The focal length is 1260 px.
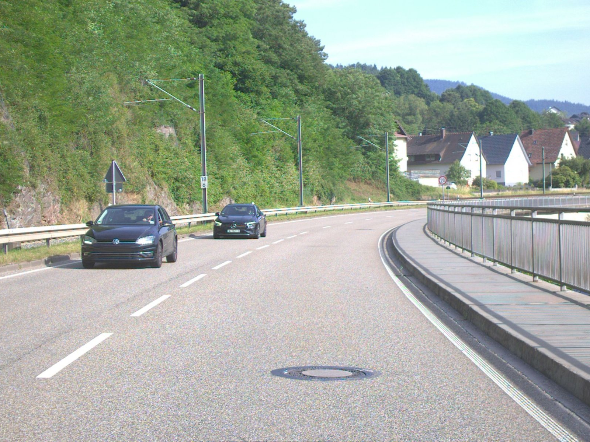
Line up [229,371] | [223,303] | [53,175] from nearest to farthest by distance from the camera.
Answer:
[229,371], [223,303], [53,175]

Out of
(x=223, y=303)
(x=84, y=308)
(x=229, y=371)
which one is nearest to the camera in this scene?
(x=229, y=371)

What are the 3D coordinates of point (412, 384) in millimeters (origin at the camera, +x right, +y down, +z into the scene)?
(996, 1375, 10701)

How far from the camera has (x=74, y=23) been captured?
224ft

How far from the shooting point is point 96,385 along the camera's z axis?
407 inches

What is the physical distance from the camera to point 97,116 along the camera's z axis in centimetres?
6882

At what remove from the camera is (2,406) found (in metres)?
9.21

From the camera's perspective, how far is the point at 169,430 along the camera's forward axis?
8425mm

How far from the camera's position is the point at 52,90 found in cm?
6190

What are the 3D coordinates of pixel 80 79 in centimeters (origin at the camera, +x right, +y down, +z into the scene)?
(-1139, -749, 6704)

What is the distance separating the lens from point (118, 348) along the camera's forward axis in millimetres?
12962

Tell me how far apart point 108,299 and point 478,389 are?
32.7ft

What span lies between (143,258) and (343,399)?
19.4 metres

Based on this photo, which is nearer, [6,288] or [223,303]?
[223,303]

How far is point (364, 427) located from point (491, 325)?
6.50m

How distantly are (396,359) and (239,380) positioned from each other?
2.13 m

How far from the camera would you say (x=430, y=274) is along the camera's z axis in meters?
24.6

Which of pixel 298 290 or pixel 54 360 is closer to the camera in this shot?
pixel 54 360

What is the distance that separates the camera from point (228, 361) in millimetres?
12088

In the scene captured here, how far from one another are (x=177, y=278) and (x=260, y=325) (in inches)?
355

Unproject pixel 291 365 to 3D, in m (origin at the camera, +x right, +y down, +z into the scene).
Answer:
(-0.04, 1.35, 11.87)

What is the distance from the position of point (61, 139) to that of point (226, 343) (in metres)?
47.9

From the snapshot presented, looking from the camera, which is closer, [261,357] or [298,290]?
[261,357]
